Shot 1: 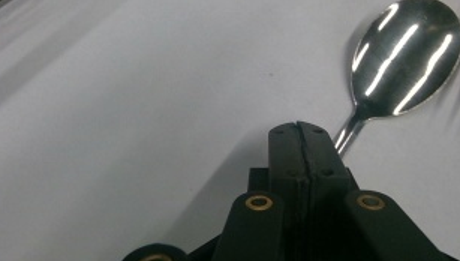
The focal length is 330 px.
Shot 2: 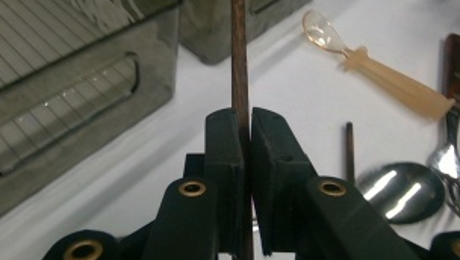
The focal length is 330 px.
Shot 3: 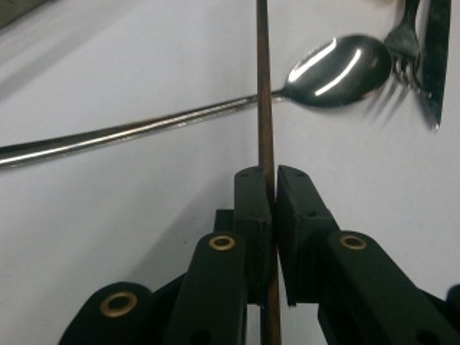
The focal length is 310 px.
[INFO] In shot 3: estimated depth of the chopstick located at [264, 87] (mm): 121
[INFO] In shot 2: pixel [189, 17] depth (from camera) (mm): 226
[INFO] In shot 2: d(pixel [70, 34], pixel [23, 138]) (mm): 95
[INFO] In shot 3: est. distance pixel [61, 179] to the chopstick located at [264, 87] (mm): 90
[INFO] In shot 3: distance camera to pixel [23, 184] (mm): 127
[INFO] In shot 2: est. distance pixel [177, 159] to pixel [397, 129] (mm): 159
